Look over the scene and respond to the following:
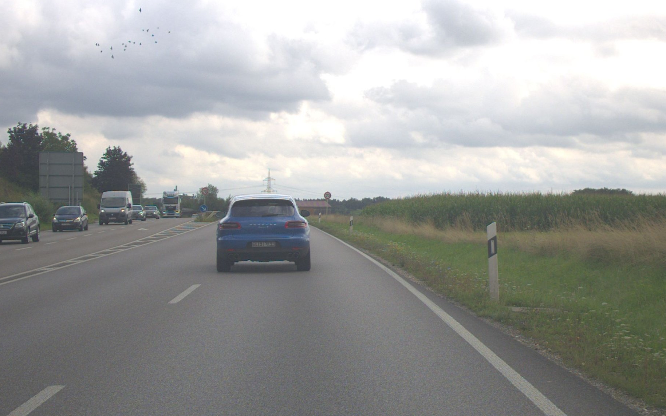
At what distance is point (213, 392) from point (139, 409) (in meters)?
0.90

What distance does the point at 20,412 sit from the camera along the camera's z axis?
27.9ft

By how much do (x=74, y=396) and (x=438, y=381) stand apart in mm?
2820

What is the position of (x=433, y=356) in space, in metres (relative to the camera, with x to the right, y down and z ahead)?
(0.90, 1.33, 11.22)

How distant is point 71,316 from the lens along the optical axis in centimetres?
1577

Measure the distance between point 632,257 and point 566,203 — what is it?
53615mm

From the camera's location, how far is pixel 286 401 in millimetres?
8977

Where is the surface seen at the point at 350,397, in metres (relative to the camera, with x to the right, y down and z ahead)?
(0.13, 1.36, 9.04)

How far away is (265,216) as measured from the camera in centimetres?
2419

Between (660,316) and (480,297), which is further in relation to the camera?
(480,297)

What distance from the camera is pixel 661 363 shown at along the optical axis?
11.0m

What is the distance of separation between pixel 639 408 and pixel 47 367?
5137 millimetres

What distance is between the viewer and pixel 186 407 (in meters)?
8.74

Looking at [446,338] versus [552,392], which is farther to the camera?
[446,338]

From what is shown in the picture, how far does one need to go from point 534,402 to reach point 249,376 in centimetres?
254

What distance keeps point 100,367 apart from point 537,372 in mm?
3739

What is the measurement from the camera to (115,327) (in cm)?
1423

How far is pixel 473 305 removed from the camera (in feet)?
54.9

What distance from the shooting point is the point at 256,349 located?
39.2 ft

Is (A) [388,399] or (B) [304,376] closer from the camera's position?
(A) [388,399]

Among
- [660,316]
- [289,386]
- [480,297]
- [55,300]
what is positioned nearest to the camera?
[289,386]

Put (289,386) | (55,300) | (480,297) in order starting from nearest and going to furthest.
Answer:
(289,386)
(480,297)
(55,300)

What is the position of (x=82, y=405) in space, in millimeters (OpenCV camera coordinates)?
(-1782, 1394, 8880)
